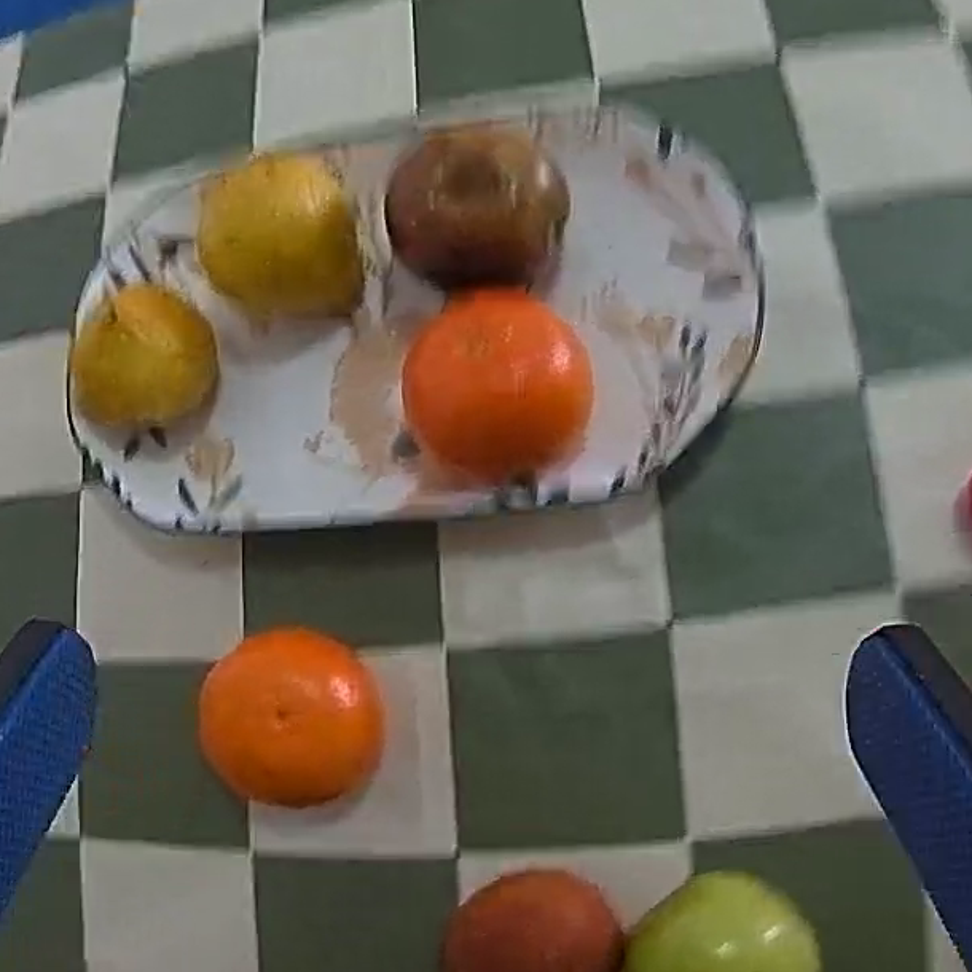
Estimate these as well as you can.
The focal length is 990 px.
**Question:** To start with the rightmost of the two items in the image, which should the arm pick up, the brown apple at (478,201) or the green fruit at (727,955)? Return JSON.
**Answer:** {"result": "the green fruit"}

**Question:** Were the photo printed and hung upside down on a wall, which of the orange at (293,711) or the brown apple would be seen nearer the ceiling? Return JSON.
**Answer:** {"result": "the orange"}

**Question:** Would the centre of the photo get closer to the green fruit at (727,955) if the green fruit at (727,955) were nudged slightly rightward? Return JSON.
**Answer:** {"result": "no"}

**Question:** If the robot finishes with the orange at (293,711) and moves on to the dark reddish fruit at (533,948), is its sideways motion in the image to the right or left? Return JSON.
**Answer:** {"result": "right"}

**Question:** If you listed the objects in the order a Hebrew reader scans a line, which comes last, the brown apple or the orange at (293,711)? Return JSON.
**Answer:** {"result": "the orange"}

